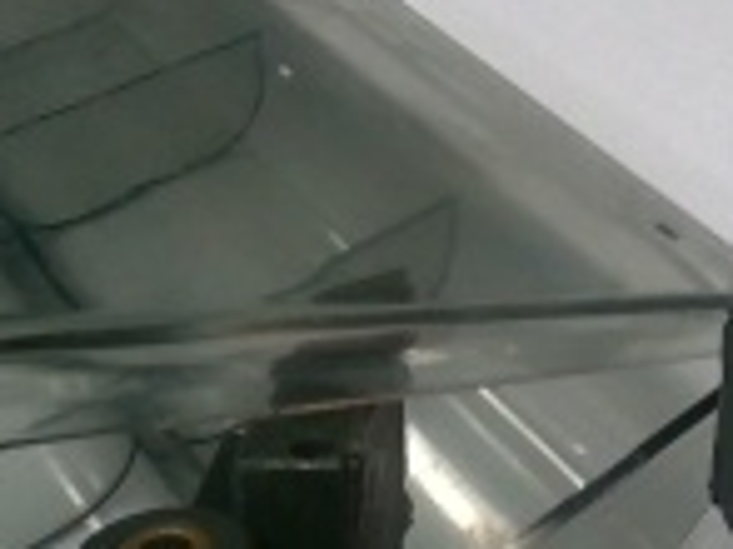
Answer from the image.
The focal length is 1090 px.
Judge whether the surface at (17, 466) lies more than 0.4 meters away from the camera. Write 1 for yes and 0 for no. 0
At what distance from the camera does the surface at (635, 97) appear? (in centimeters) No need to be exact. 24 centimeters
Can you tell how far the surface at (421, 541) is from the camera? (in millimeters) 163 millimeters
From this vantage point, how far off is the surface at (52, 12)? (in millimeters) 258 millimeters
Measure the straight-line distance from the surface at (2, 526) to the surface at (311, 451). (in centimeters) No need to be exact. 10 centimeters
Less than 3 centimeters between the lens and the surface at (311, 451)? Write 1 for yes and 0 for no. 0
